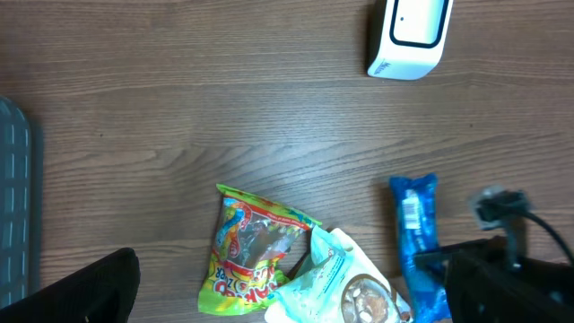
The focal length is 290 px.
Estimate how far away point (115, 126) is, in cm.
39.4
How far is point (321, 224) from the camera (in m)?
0.418
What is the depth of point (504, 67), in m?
0.473
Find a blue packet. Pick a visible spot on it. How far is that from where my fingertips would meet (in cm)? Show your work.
Where the fingertips would meet: pixel (285, 265), depth ≈ 9.5 cm
Blue packet: pixel (413, 191), depth ≈ 37.2 cm
Forward = object depth - fingertip depth = 37.2 - 9.5 = 27.7 cm
Right of the fingertips ≈ 16.1 cm
Down from the fingertips ≈ 0.3 cm
Distance = sqrt(forward^2 + right^2 + down^2) = sqrt(27.7^2 + 16.1^2 + 0.3^2) = 32.0 cm
